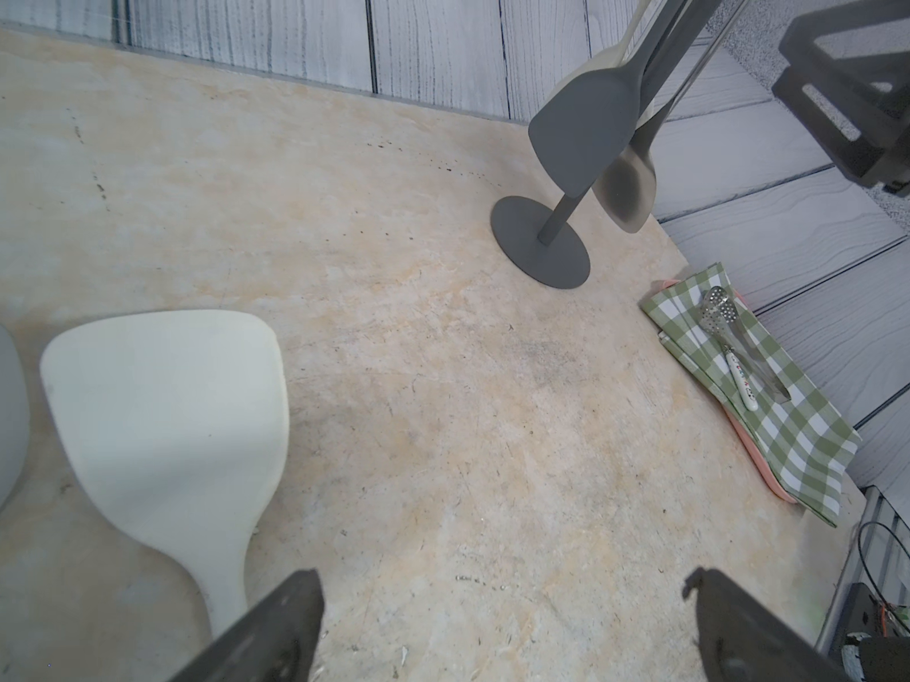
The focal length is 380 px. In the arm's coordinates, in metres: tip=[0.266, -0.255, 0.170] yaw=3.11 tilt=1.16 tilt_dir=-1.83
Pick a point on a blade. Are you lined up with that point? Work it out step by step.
Blade: pixel (582, 131)
Spot straight below the gripper: (363, 627)
Offset right in the image ≈ 0.088 m
Offset up in the image ≈ 0.334 m
Image right, in the arm's axes = (cos(yaw), sin(yaw)) = (cos(3.11), sin(3.11)) = (-1.000, 0.032)
Image up, in the arm's axes = (-sin(yaw), cos(yaw)) = (-0.032, -1.000)
Move = offset right × image right + offset up × image up = 0.088 × (-1.000, 0.032) + 0.334 × (-0.032, -1.000) = (-0.099, -0.331) m
Goal = tip + move = (0.266, -0.255) + (-0.099, -0.331) = (0.167, -0.586) m
Length of the move = √((-0.099)² + (-0.331)²) = 0.345 m
Lined up (within 0.02 m)? 0.345 ≥ 0.02, so no
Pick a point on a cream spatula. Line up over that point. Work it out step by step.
Cream spatula: pixel (170, 403)
Spot straight below the gripper: (363, 627)
Offset right in the image ≈ -0.124 m
Offset up in the image ≈ 0.090 m
Image right, in the arm's axes = (cos(yaw), sin(yaw)) = (cos(3.11), sin(3.11)) = (-1.000, 0.032)
Image up, in the arm's axes = (-sin(yaw), cos(yaw)) = (-0.032, -1.000)
Move = offset right × image right + offset up × image up = -0.124 × (-1.000, 0.032) + 0.090 × (-0.032, -1.000) = (0.121, -0.094) m
Goal = tip + move = (0.266, -0.255) + (0.121, -0.094) = (0.387, -0.349) m
Length of the move = √(0.121² + (-0.094)²) = 0.153 m
Already lined up (within 0.02 m)? 0.153 ≥ 0.02, so no
